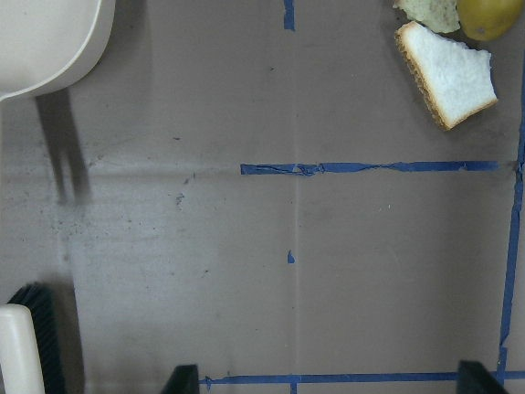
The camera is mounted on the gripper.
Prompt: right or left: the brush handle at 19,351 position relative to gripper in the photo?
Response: left

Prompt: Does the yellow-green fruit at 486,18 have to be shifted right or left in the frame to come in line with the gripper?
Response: left

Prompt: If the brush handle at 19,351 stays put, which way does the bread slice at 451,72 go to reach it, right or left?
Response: left

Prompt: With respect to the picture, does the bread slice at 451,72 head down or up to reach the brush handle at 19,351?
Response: down

